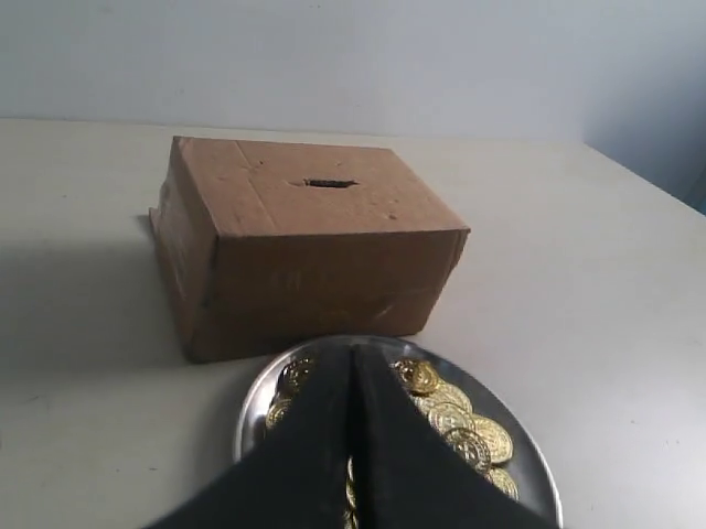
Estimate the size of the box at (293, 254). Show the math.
Actual size ≈ 23.1 cm
Endpoints: (157, 247), (455, 264)
Size in pixels = sqrt((455 - 157)^2 + (264 - 247)^2) = 298 px
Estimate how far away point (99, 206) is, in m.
0.480
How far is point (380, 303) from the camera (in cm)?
40.5
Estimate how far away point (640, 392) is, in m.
0.461
